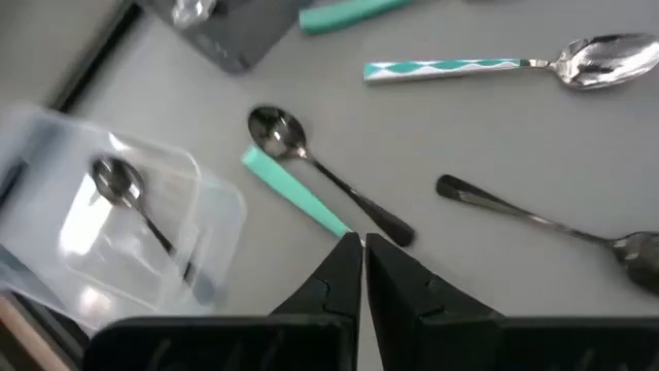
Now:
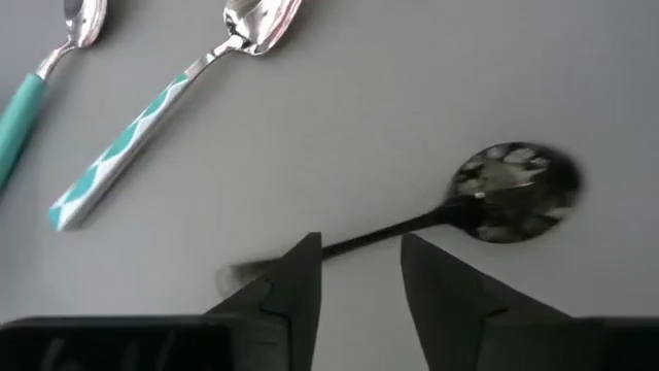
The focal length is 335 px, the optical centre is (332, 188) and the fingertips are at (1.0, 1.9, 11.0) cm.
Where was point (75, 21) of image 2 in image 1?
out of view
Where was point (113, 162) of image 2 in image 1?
[437, 71]
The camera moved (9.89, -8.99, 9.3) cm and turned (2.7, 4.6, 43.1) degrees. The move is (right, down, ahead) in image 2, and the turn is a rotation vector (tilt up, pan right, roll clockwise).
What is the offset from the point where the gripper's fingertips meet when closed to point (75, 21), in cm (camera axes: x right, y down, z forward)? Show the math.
Match in image 1: out of view, so can't triangulate
Depth by eye ≈ 18.8 cm
Right of the camera ≈ -14.6 cm
Down from the camera ≈ -9.5 cm
From the fingertips = (right, down, depth) − fingertips = (-14.6, -9.5, 18.8) − (1.0, 1.9, 11.0) = (-15.6, -11.4, 7.8) cm
Between the fingers? no
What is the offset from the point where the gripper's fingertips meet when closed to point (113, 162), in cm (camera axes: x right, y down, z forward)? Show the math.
Match in image 1: (437, 71)
Lens distortion: small
Corrected for the turn = (437, 71) rotated by (-2.7, -4.6, -43.1) degrees = (310, 59)
Disparity in x = 310 − 113 = 197 px
Pixels from centre = 310 − 332 = -22 px
Depth = (focal length × move right − pixels from centre × move ahead) / disparity = (335 × 9.89 − (-22) × 9.3) / 197 = (3313.15 − (-204.6)) / 197 = 3517.75 / 197 = 17.9 cm
Right of the camera = (x − centre x) × depth / focal length = (113 − 332) × 17.9 / 335 = -11.7 cm
Down from the camera = (y − centre y) × depth / focal length = (162 − 188) × 17.9 / 335 = -1.4 cm
From the fingertips = (right, down, depth) − fingertips = (-11.7, -1.4, 17.9) − (1.0, 1.9, 11.0) = (-12.7, -3.3, 6.9) cm
Between the fingers? no
